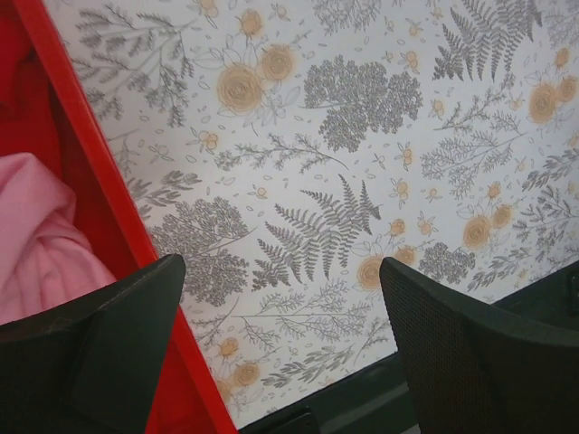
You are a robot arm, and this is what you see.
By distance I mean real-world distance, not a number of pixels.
spatial distance the spot at pixel x=361, y=89 to the spot at pixel x=56, y=211	28.1 centimeters
the spot at pixel x=67, y=247 camera distance	25.0 centimeters
depth reading for the spot at pixel x=508, y=64	39.2 centimeters
camera range to the spot at pixel x=174, y=99	29.4 centimeters
